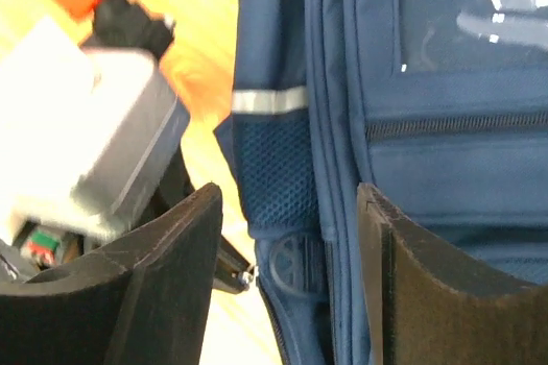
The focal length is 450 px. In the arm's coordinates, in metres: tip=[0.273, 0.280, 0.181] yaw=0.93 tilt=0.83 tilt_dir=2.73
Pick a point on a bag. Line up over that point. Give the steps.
Bag: pixel (494, 67)
Where the gripper would land: (323, 170)
Gap right in the image ≈ 0.069 m
Gap up in the image ≈ 0.044 m
Image right, in the arm's axes = (cos(yaw), sin(yaw)) = (cos(0.93), sin(0.93)) = (0.598, 0.802)
Image up, in the arm's axes = (-sin(yaw), cos(yaw)) = (-0.802, 0.598)
Move = gap right · image right + gap up · image up = 0.069 · (0.598, 0.802) + 0.044 · (-0.802, 0.598) = (0.006, 0.082) m
New position = tip + move = (0.273, 0.280) + (0.006, 0.082) = (0.279, 0.362) m
Distance to move = √(0.006² + 0.082²) = 0.082 m
Lined up to begin with (within 0.02 m)? 0.082 ≥ 0.02, so no
